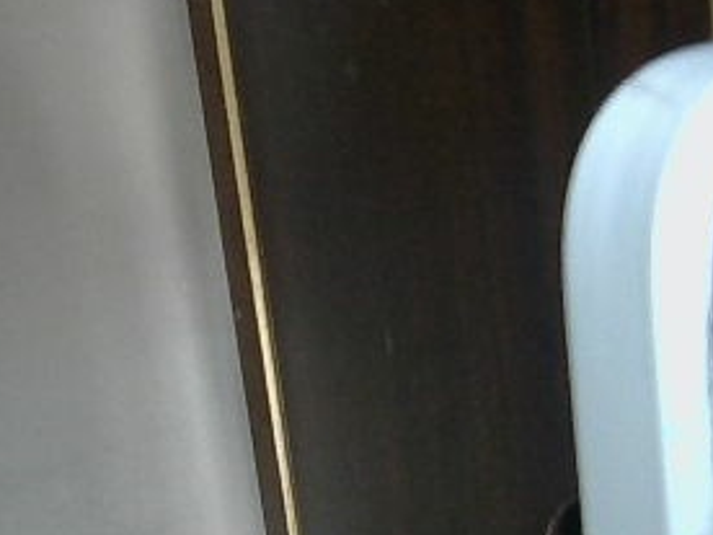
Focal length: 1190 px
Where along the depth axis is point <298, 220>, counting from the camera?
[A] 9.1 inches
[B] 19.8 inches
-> [A] 9.1 inches
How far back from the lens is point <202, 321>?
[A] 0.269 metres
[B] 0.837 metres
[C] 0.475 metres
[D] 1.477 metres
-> [A] 0.269 metres
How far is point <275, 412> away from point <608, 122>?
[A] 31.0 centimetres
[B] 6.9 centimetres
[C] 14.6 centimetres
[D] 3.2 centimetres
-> [C] 14.6 centimetres
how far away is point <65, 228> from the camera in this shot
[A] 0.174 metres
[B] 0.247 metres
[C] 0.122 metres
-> [B] 0.247 metres
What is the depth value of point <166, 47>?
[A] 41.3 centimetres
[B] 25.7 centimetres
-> [B] 25.7 centimetres
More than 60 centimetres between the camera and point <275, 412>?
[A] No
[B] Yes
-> [A] No
